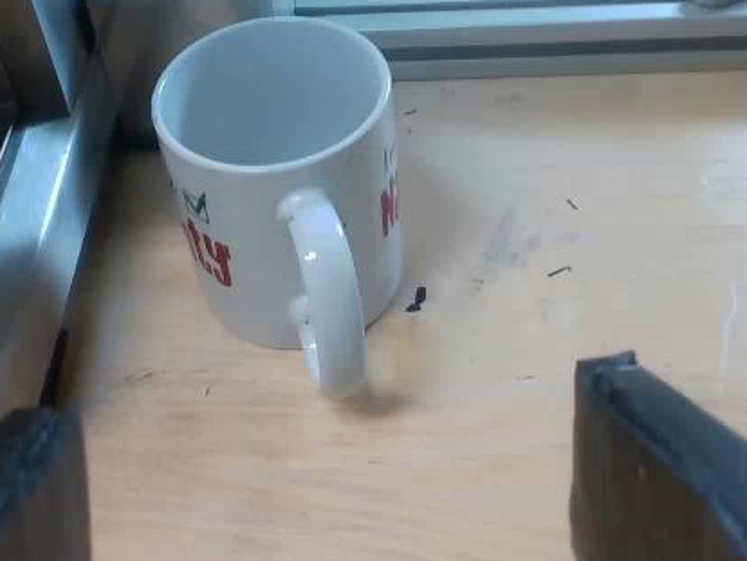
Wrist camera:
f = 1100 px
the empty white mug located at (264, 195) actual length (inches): 5
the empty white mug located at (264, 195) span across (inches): 3
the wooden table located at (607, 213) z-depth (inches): 17
